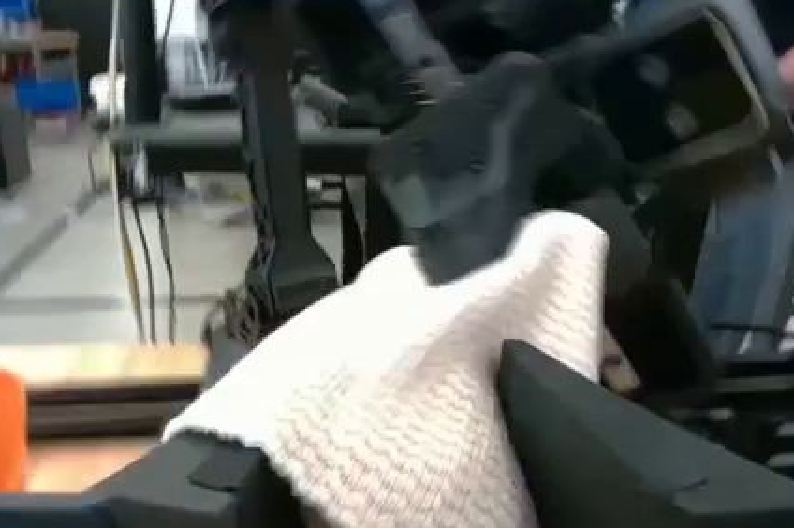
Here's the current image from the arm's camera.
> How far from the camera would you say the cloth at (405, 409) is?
Somewhere near 3 in.
